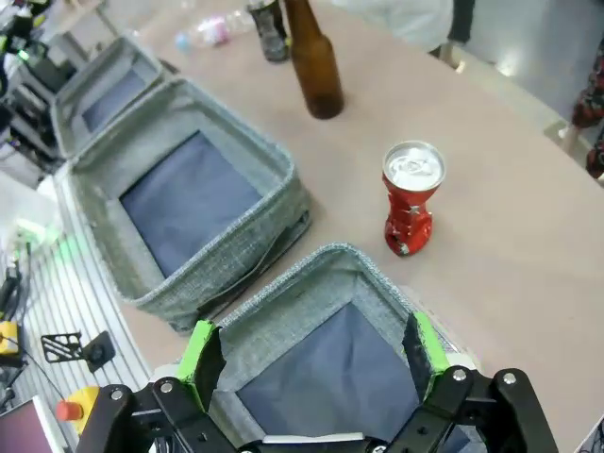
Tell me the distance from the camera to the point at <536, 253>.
About 32.8 centimeters
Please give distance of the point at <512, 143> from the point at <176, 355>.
About 50.4 centimeters
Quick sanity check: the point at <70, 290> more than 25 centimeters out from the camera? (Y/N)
Y
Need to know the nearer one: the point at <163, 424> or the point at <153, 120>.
The point at <163, 424>
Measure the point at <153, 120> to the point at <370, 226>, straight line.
About 35.2 centimeters
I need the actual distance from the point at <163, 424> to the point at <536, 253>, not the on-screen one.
About 39.2 centimeters
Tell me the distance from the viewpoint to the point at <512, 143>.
About 38.1 centimeters
